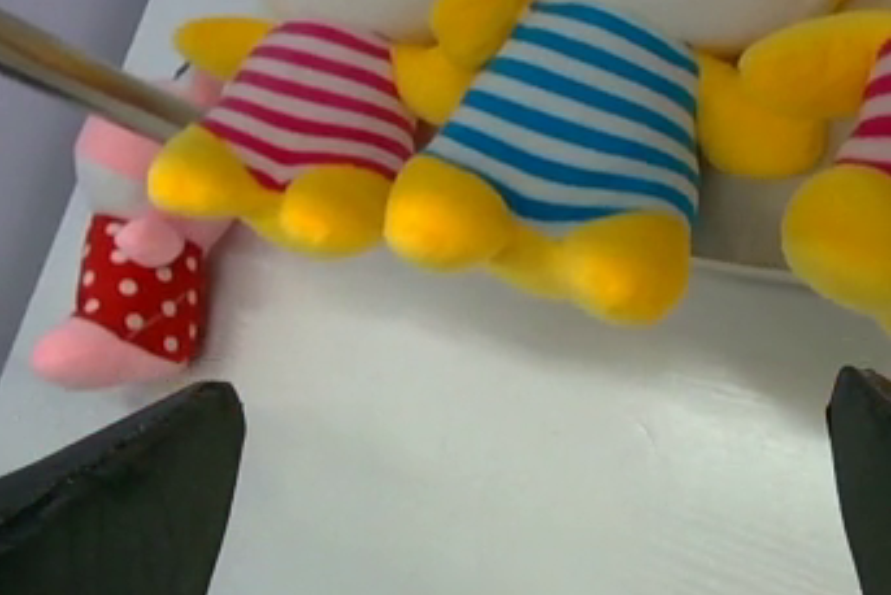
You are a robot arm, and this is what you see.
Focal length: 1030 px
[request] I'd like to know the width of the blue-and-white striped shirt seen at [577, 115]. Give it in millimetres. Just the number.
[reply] 72
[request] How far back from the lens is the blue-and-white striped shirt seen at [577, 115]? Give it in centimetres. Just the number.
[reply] 29.6
